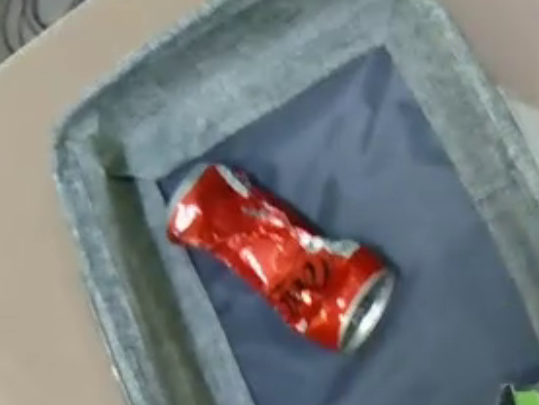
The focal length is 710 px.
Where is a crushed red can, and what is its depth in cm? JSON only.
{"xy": [331, 287], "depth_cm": 34.0}
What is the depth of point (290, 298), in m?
0.35
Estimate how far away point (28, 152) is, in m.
0.50
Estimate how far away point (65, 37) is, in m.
0.49
